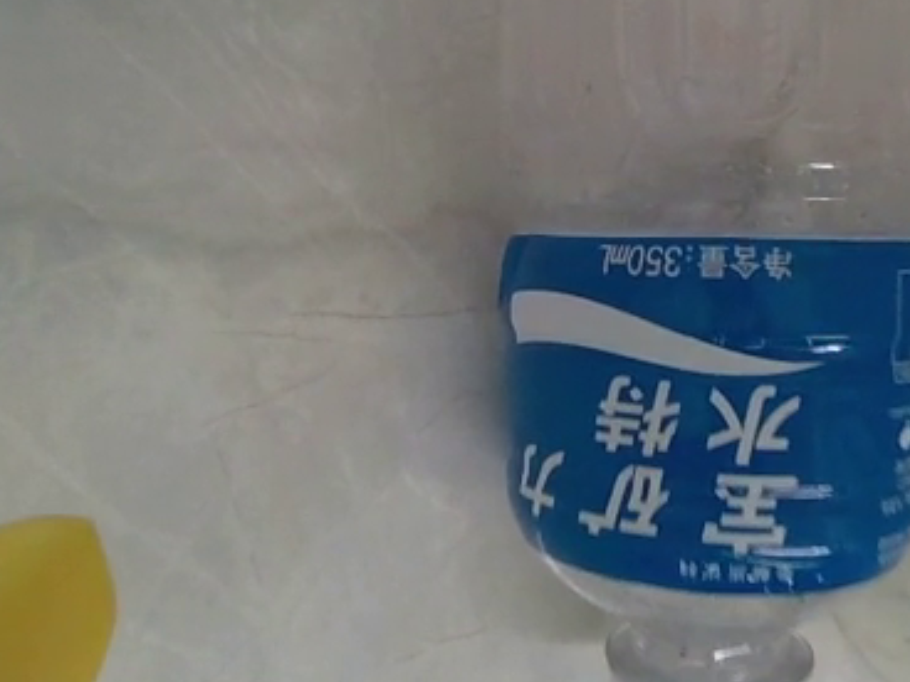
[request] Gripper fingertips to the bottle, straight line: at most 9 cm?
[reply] Yes.
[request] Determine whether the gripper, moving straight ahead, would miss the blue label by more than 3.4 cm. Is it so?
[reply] No.
